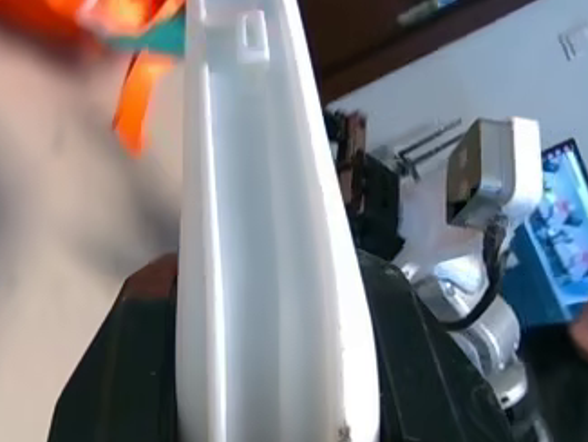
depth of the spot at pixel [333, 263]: 9 cm
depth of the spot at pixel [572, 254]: 291 cm
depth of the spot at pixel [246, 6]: 14 cm
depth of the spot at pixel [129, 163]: 45 cm
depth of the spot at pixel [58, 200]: 35 cm
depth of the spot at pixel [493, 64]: 283 cm
